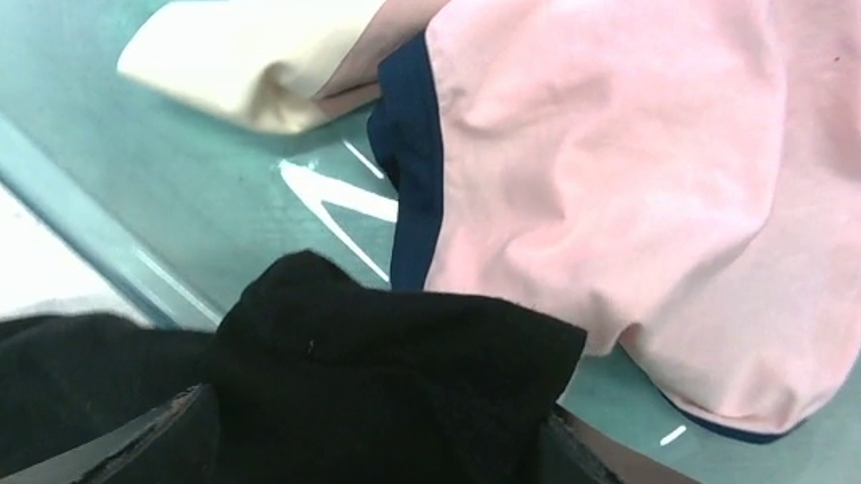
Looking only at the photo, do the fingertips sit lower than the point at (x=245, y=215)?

Yes

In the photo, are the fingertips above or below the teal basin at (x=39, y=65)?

Below

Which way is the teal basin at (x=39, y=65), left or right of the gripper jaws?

Left

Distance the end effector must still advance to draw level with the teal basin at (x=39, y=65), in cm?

15.0cm

